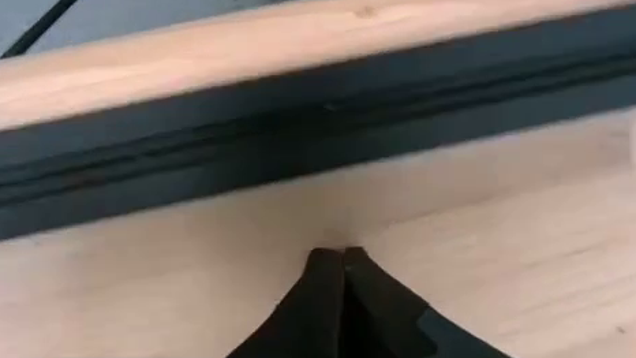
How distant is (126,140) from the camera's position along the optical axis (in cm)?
8.2

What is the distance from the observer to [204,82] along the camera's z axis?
0.262ft

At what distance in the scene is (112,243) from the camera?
93mm

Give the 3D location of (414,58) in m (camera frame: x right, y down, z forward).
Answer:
(0.018, -0.023, 0.084)

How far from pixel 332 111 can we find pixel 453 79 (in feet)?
0.080

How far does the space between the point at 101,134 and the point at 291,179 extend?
0.122 feet

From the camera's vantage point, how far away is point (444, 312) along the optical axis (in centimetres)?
10.5

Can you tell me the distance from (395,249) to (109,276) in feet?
0.208

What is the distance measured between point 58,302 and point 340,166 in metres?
0.069

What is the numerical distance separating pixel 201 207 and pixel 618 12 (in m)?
0.091

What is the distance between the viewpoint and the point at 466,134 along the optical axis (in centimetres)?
9.4

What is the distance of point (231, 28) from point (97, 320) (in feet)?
0.227

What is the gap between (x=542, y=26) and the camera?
0.085m

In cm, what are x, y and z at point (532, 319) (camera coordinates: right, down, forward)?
(5.2, 3.4, 10.8)

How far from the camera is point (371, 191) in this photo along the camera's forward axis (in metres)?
0.096

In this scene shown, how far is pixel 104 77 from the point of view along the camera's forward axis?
78 mm

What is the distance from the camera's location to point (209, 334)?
0.099 metres

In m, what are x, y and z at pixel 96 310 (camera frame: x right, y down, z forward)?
(-0.049, 0.029, 0.095)
